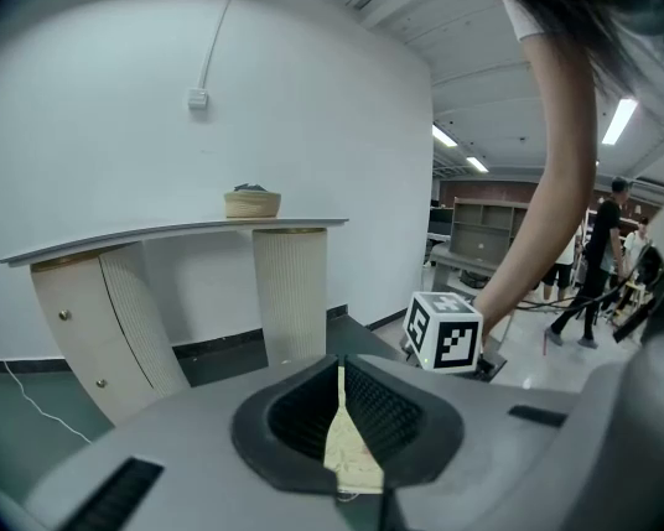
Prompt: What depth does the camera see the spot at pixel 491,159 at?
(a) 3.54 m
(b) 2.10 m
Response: a

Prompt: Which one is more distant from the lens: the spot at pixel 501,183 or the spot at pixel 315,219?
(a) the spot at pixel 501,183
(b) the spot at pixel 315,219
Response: a

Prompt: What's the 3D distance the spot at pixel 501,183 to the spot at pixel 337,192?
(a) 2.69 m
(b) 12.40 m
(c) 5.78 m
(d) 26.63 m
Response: c

